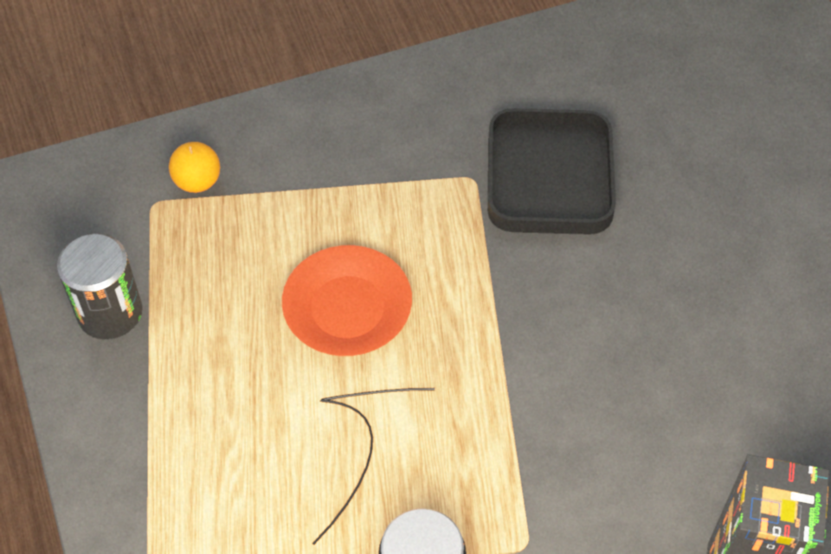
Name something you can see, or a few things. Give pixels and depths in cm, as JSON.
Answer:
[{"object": "can", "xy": [99, 286], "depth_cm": 150.4}]

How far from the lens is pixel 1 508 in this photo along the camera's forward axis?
2.439 meters

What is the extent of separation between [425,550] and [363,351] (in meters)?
0.317

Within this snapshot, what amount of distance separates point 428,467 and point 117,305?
1.243ft

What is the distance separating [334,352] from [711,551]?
1.476 feet

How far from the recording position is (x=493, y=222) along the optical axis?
167.4 centimetres

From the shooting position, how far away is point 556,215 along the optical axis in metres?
1.680

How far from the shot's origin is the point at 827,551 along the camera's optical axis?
4.778ft

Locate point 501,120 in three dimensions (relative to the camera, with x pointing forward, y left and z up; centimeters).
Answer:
(174.7, -10.6, 19.1)

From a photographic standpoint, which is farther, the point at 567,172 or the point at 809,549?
the point at 567,172

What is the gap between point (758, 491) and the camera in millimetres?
1264

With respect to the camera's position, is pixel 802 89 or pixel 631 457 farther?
pixel 802 89

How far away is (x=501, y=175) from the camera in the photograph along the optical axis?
5.617 ft

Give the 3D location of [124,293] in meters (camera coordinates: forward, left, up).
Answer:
(1.540, 0.315, -0.018)

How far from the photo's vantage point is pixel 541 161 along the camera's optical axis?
5.653 feet

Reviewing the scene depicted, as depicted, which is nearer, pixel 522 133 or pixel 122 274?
pixel 122 274

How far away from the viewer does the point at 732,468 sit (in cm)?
150.7

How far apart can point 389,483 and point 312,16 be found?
5.726ft
